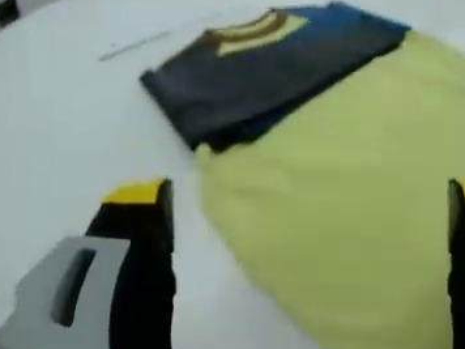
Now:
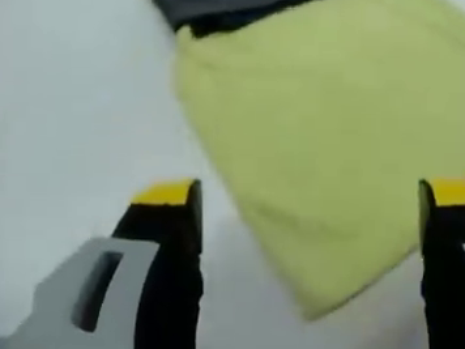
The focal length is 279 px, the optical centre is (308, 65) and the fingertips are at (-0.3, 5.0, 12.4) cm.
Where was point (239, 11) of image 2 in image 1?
[257, 116]
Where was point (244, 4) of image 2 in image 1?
[261, 107]
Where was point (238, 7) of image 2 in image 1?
[254, 111]
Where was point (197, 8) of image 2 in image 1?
[211, 118]
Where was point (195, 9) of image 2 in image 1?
[208, 120]
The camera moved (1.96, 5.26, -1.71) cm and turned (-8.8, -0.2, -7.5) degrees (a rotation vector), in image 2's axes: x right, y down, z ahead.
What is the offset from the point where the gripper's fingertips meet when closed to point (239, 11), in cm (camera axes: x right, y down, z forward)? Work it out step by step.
In image 1: (257, 116)
Lens distortion: small
Without the rotation = (257, 116) rotated by (8.8, 0.2, 7.5) degrees = (255, 66)
Shift in y = 66 - 11 = 55 px
Pixels from centre = 66 - 65 = 1 px
Depth = (focal length · move down - pixels from centre · move ahead) / shift = (279 · 5.26 - 1 · (-1.71)) / 55 = (1467.54 - (-1.71)) / 55 = 1469.25 / 55 = 26.7 cm
Right of the camera ≈ -6.8 cm
Down from the camera ≈ -5.4 cm
From the fingertips = (right, down, depth) - fingertips = (-6.8, -5.4, 26.7) - (-0.3, 5.0, 12.4) = (-6.5, -10.4, 14.3) cm
Between the fingers? no
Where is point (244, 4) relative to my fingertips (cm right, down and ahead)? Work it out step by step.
In image 1: (261, 107)
Lens distortion: small
Without the rotation = (261, 107) rotated by (8.8, 0.2, 7.5) degrees = (260, 58)
Shift in y = 58 - 4 = 54 px
Pixels from centre = 58 - 65 = -7 px
Depth = (focal length · move down - pixels from centre · move ahead) / shift = (279 · 5.26 - (-7) · (-1.71)) / 54 = (1467.54 - 11.97) / 54 = 1455.57 / 54 = 27.0 cm
Right of the camera ≈ -6.4 cm
Down from the camera ≈ -6.1 cm
From the fingertips = (right, down, depth) - fingertips = (-6.4, -6.1, 27.0) - (-0.3, 5.0, 12.4) = (-6.1, -11.1, 14.6) cm
Between the fingers? no
